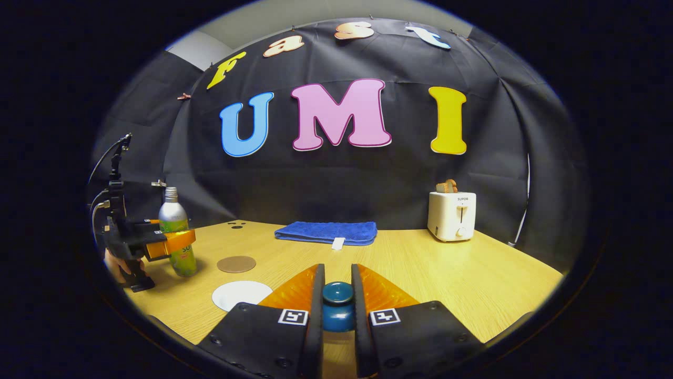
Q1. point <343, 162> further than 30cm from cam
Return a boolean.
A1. True

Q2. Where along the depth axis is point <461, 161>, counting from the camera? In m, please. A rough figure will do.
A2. ~0.51m.

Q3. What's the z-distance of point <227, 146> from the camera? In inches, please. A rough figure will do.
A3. ~27in.

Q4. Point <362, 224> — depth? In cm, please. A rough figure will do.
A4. ~65cm.

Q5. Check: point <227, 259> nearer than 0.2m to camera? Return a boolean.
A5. False

